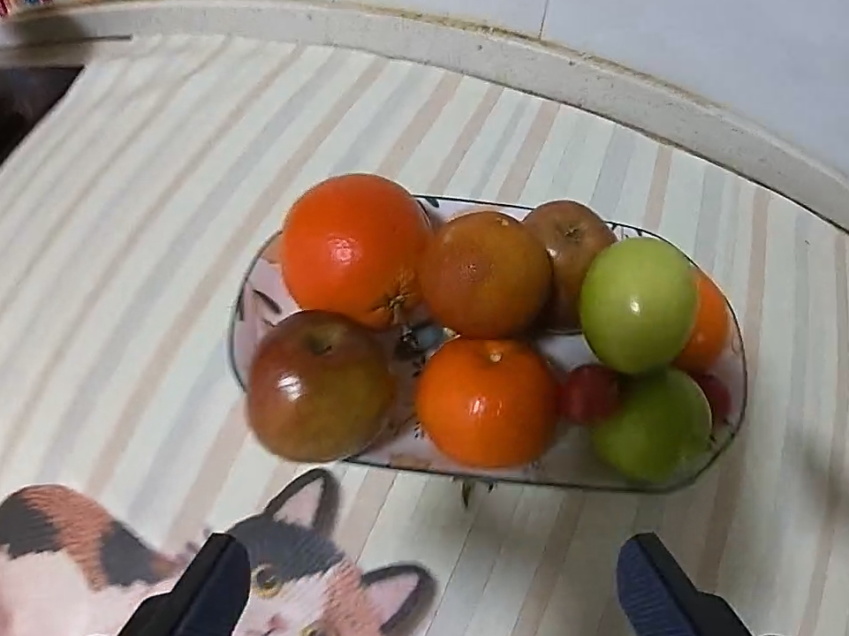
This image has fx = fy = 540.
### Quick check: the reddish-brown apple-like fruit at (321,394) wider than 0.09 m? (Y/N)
N

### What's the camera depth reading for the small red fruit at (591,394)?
0.217 m

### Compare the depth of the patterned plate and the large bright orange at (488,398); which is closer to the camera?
the large bright orange

